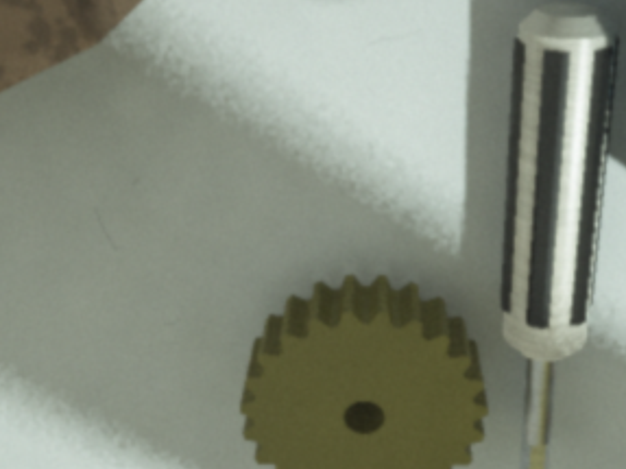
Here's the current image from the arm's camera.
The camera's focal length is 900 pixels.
Q: How much distance lies between the screwdriver seen at (x=555, y=199) and the gear seen at (x=365, y=363), point to point?
A) 5.1 cm B) 3.6 cm
A: A)
Q: Say whether the gear seen at (x=365, y=363) is located less than 40 cm from the camera that shot this.
A) No B) Yes
A: B)
Q: Range to point (x=280, y=171)?
A) 18.0 cm B) 38.0 cm C) 8.6 cm D) 80.0 cm
A: A)
Q: Tell me the distance between the camera and the screwdriver seen at (x=555, y=199).
A) 100.7 cm B) 29.5 cm C) 16.0 cm D) 54.5 cm
A: C)
Q: Does the gap between the lens and point (x=443, y=221) exceed 29 cm?
A) No B) Yes
A: A)
Q: Please tell me the depth of point (x=544, y=463) as seen from the camera.
A) 36.2 cm B) 19.6 cm
A: B)
